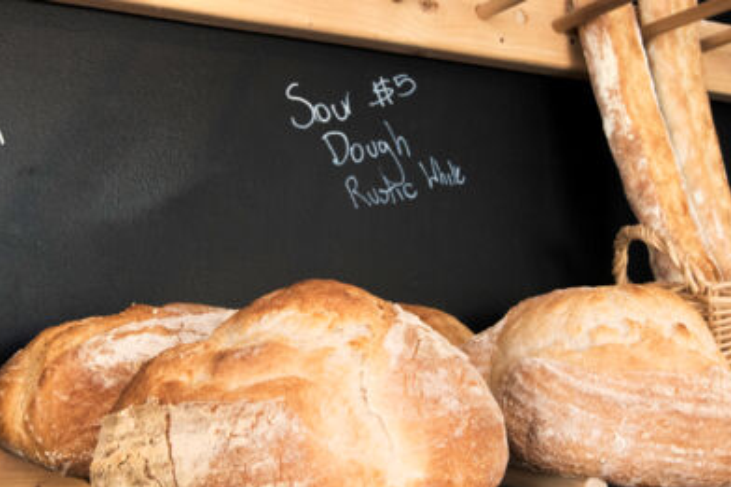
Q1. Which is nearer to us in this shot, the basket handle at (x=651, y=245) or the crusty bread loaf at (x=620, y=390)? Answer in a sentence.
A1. The crusty bread loaf is the nearer one.

